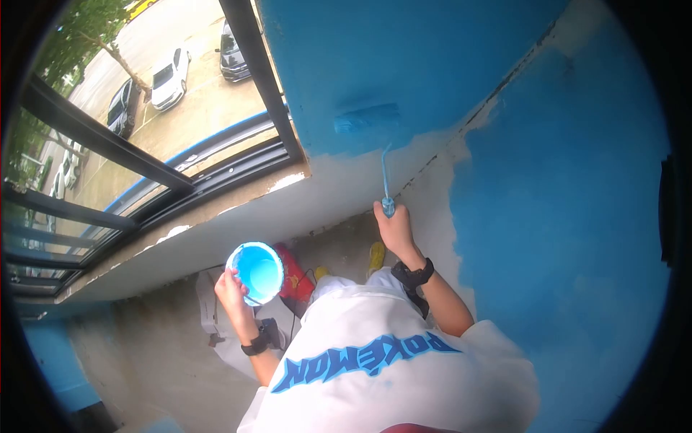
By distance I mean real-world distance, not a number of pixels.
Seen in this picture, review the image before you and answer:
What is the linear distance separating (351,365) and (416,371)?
0.090 metres

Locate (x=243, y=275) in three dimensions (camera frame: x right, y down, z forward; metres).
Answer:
(-0.310, 0.211, 0.646)

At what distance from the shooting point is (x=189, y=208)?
0.555 meters

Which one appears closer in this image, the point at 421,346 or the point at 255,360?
the point at 421,346

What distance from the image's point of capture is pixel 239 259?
617 millimetres

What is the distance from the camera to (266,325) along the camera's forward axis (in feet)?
1.416

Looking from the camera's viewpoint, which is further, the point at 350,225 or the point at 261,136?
the point at 350,225

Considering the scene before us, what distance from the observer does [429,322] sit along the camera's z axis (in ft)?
1.654

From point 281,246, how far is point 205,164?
44.63 inches

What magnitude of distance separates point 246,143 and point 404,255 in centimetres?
53.4

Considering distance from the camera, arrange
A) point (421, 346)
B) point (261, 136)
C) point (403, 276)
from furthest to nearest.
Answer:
1. point (261, 136)
2. point (403, 276)
3. point (421, 346)

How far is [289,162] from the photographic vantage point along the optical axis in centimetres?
56.9

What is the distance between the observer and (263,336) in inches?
15.85

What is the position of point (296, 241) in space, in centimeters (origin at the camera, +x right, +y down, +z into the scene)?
(-32.7, 23.9, 166.4)

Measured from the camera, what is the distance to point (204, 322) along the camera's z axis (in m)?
1.492

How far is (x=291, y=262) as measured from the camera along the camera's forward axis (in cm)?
159.8

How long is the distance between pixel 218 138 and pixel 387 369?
0.739 m

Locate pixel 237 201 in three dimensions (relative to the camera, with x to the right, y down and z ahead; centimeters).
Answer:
(-28.0, -2.5, 56.6)

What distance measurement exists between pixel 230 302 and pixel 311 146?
1.167 ft

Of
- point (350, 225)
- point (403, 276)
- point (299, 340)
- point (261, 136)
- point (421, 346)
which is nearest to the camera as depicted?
point (421, 346)

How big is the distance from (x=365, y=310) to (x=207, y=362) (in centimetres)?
195.6

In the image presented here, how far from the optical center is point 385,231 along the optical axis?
442 millimetres
